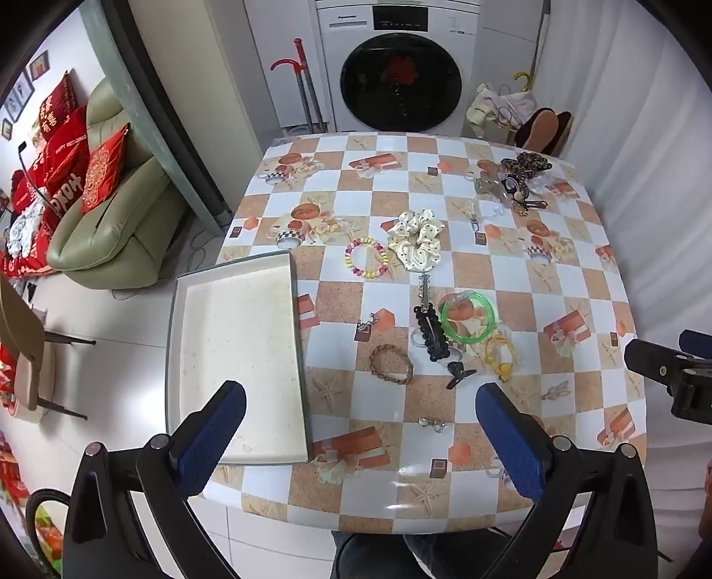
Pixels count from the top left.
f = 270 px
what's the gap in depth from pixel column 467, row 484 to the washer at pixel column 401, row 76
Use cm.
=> 52.3 cm.
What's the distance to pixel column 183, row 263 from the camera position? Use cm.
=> 117.0 cm.
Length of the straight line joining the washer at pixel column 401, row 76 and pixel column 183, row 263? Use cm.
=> 131.0 cm.
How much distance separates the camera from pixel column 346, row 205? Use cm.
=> 47.3 cm.
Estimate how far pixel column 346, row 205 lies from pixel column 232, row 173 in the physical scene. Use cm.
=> 83.1 cm.
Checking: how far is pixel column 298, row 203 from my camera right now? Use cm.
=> 48.5 cm.
